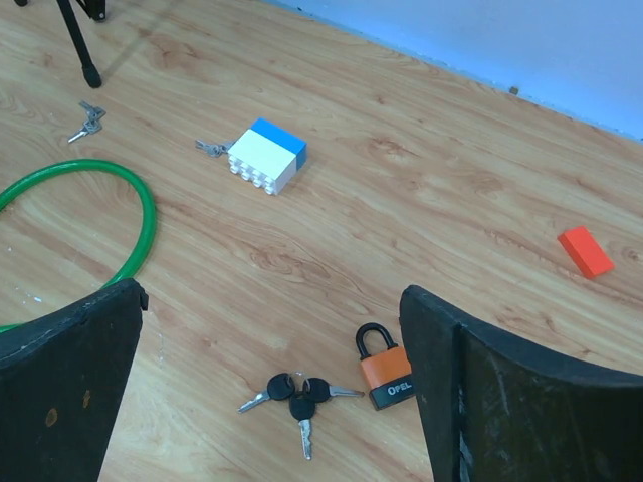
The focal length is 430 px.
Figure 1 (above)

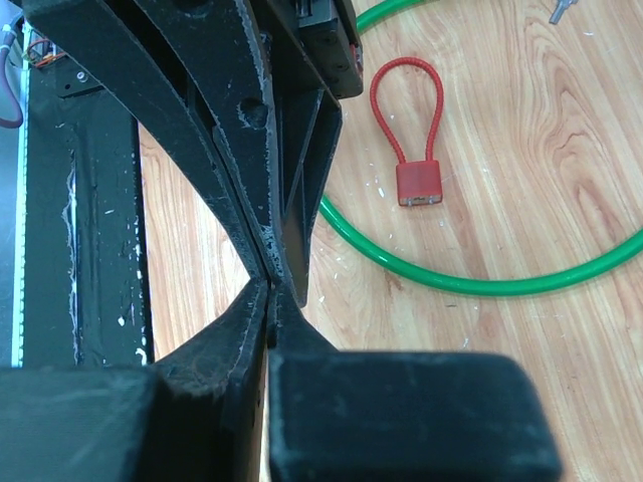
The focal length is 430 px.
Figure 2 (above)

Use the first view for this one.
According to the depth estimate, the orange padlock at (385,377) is 37.4 cm from the camera.
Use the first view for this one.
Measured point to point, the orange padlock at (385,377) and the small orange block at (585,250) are 24.5 cm apart.
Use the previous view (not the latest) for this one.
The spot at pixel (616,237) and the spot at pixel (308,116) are 35.8 cm apart.
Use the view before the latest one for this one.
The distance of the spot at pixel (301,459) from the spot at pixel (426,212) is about 27.3 cm.
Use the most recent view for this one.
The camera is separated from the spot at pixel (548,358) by 31.4 cm.
